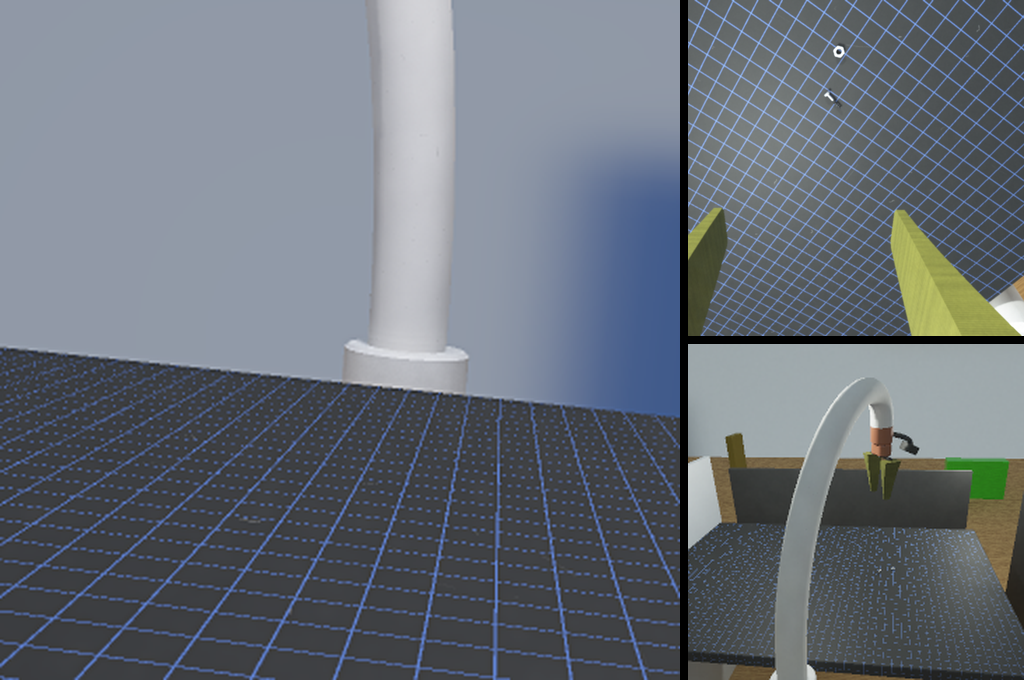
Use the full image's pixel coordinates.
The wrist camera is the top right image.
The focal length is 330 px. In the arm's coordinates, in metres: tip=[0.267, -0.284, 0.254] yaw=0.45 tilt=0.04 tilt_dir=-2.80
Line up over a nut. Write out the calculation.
Nut: at (841, 54)
Going straight down, the gripper lands at: (823, 90)
Gap right in the image ≈ 0.017 m
Gap up in the image ≈ 0.038 m
Image right, in the arm's axes = (cos(yaw), sin(yaw)) = (cos(0.45), sin(0.45)) = (0.900, 0.435)
Image up, in the arm's axes = (-sin(yaw), cos(yaw)) = (-0.435, 0.900)
Move = gap right × image right + gap up × image up = 0.017 × (0.900, 0.435) + 0.038 × (-0.435, 0.900) = (-0.001, 0.042) m
Goal = tip + move = (0.267, -0.284) + (-0.001, 0.042) = (0.266, -0.242) m
Distance to move = √((-0.001)² + 0.042²) = 0.042 m
Already lined up (within 0.02 m)? 0.042 ≥ 0.02, so no
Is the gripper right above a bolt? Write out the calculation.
Bolt: at (831, 98)
Going straight down, the gripper lands at: (823, 90)
Gap right in the image ≈ 0.010 m
Gap up in the image ≈ -0.008 m
Image right, in the arm's axes = (cos(yaw), sin(yaw)) = (cos(0.45), sin(0.45)) = (0.900, 0.435)
Image up, in the arm's axes = (-sin(yaw), cos(yaw)) = (-0.435, 0.900)
Move = gap right × image right + gap up × image up = 0.010 × (0.900, 0.435) + (-0.008) × (-0.435, 0.900) = (0.012, -0.003) m
Goal = tip + move = (0.267, -0.284) + (0.012, -0.003) = (0.279, -0.287) m
Distance to move = √(0.012² + (-0.003)²) = 0.012 m
Lined up (within 0.02 m)? 0.012 < 0.02, so yes
